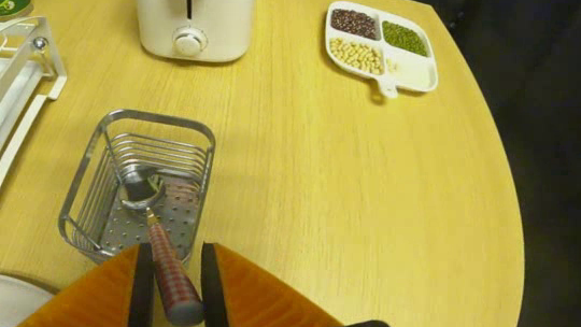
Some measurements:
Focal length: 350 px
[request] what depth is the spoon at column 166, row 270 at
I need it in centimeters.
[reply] 12.8 cm
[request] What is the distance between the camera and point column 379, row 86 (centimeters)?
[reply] 37.2 cm
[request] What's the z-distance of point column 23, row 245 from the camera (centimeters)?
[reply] 20.8 cm
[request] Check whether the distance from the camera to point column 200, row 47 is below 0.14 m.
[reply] No
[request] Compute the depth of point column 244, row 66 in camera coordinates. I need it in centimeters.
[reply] 36.3 cm
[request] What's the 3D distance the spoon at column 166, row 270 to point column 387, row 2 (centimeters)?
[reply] 57.6 cm
